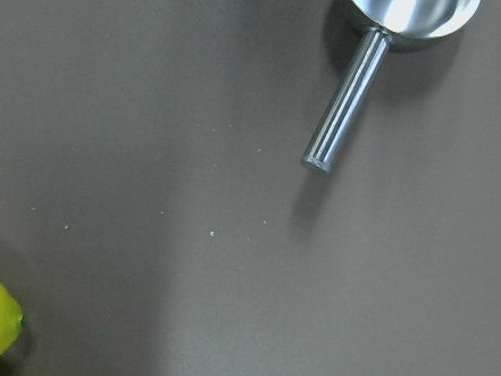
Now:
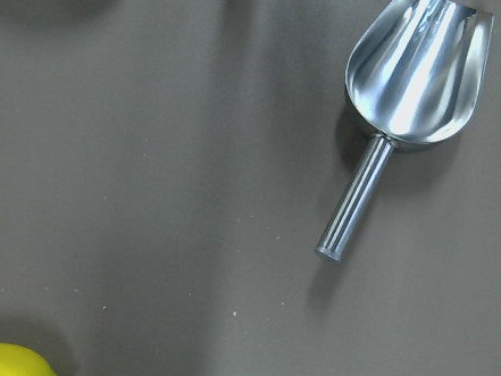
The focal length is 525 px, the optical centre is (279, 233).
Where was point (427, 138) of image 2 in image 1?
[427, 34]
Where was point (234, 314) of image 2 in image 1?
[211, 233]
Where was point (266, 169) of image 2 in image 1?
[245, 72]
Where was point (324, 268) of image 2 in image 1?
[310, 182]
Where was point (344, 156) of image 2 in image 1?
[333, 57]
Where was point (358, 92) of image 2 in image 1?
out of view
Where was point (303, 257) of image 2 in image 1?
[287, 169]
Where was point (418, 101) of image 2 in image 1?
out of view
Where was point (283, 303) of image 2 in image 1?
[265, 222]
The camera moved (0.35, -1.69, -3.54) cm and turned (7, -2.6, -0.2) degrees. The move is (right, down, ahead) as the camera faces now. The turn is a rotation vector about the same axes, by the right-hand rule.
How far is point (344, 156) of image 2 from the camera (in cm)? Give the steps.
In image 1: (333, 57)
Lens distortion: small
Corrected for the turn = (333, 57) rotated by (-7, 2.6, 0.2) degrees = (356, 125)
Disparity in y = 125 - 156 = -31 px
Pixels from centre = 125 - 233 = -108 px
Depth = (focal length * move down - pixels from centre * move ahead) / disparity = (525 * (-1.69) - (-108) * (-3.54)) / (-31) = (-887.25 - 382.32) / (-31) = -1269.57 / (-31) = 41.0 cm
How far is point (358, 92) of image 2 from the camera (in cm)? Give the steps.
In image 1: out of view, so can't triangulate
Depth by eye: about 38.1 cm
